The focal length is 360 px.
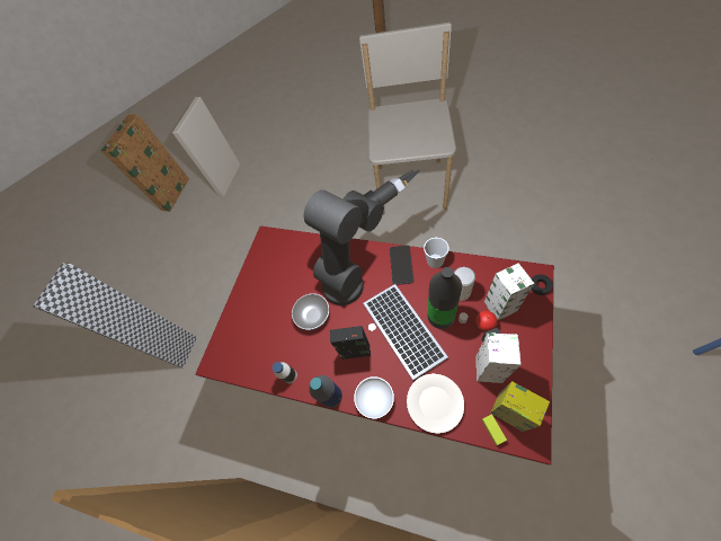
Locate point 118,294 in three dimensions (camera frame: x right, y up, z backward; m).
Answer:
(-0.997, -0.100, -1.504)

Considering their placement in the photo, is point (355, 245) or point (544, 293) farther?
point (355, 245)

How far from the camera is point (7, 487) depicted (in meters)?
1.797

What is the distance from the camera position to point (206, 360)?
1237 millimetres

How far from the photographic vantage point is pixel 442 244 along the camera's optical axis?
124.0cm

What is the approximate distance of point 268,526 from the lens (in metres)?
0.995

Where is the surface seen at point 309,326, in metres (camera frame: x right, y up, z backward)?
(-0.173, -0.188, -1.231)

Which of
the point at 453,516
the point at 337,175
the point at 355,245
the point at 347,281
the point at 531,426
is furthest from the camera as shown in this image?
the point at 337,175

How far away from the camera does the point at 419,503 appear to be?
5.010 feet

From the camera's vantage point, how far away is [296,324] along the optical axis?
1206mm

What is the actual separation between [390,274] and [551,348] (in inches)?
21.80

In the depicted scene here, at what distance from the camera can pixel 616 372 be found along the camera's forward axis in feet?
5.427

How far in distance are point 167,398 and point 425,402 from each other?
1477 mm

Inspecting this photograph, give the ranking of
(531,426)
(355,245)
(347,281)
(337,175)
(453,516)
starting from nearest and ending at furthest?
(531,426), (347,281), (355,245), (453,516), (337,175)

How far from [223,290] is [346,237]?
1409mm

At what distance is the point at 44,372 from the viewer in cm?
206.8

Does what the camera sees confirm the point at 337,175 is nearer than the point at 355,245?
No

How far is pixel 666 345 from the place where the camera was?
1678 mm

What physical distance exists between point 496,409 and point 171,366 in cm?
171.7

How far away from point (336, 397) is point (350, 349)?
14.0cm

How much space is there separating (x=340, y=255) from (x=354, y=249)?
11.54 inches

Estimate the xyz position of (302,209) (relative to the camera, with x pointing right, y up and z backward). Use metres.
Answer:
(-0.376, 0.398, -2.364)

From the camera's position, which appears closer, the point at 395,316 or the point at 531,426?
the point at 531,426
